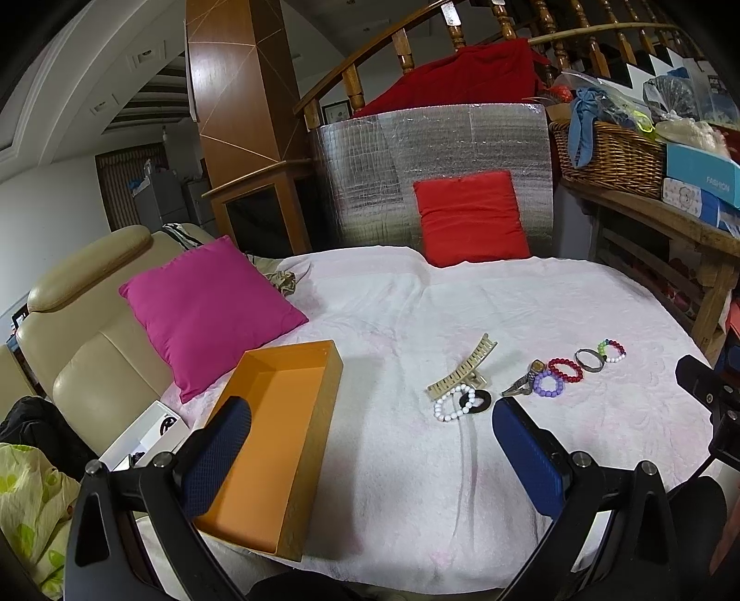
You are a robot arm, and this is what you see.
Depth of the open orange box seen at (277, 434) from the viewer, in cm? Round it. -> 42 centimetres
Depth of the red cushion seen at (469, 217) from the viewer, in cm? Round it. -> 97 centimetres
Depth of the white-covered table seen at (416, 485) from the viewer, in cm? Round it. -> 31 centimetres
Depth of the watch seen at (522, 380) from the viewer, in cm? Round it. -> 40 centimetres
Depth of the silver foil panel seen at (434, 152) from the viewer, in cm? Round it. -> 100 centimetres
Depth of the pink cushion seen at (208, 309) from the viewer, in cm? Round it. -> 59 centimetres
